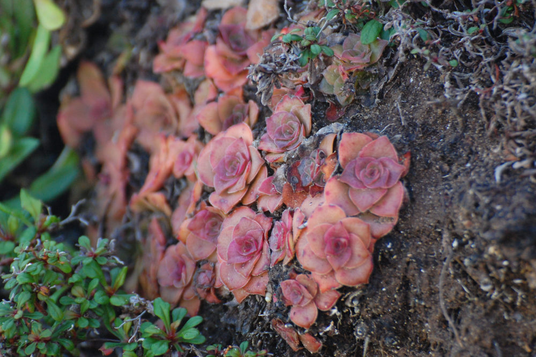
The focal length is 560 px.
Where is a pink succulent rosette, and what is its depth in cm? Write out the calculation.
Position in the image: (368, 182)
Endpoints: (357, 132), (380, 237)
Span in the image = sqrt((380 - 357)^2 + (237 - 132)^2) = 107 px
True span: about 5.7 cm
Depth = focal length * true span / span in the image = 560 * 5.7 / 107 = 29.8 cm
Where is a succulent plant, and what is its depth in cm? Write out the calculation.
Position in the image: (244, 252)
Endpoints: (243, 299), (245, 207)
Span in the image = sqrt((245 - 243)^2 + (299 - 207)^2) = 92 px
True span: about 5.5 cm
Depth = focal length * true span / span in the image = 560 * 5.5 / 92 = 33.5 cm
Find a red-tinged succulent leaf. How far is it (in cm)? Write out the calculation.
Position in the image: (355, 274)
Endpoints: (337, 281), (372, 267)
Span in the image = sqrt((372 - 337)^2 + (281 - 267)^2) = 38 px
True span: about 2.0 cm
Depth = focal length * true span / span in the image = 560 * 2.0 / 38 = 29.5 cm
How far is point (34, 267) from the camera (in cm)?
31.4
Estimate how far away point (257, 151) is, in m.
0.349
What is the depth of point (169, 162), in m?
0.412
